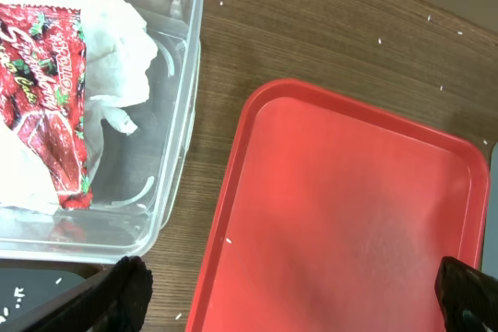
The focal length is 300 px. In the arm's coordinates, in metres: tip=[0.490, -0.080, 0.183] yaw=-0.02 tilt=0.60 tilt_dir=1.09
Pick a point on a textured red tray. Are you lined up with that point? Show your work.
Textured red tray: at (353, 196)
Where the gripper would land if it went straight down: (232, 217)
Error right in the image: about 0.123 m
Error up in the image: about 0.019 m
Image right, in the arm's axes = (cos(yaw), sin(yaw)) = (cos(-0.02), sin(-0.02)) = (1.000, -0.020)
Image up, in the arm's axes = (-sin(yaw), cos(yaw)) = (0.020, 1.000)
Move = error right * image right + error up * image up = 0.123 * (1.000, -0.020) + 0.019 * (0.020, 1.000) = (0.123, 0.017) m
New position = tip + move = (0.490, -0.080) + (0.123, 0.017) = (0.613, -0.063) m
Length of the move = sqrt(0.123^2 + 0.017^2) = 0.124 m
Lined up (within 0.02 m)? 0.124 >= 0.02, so no
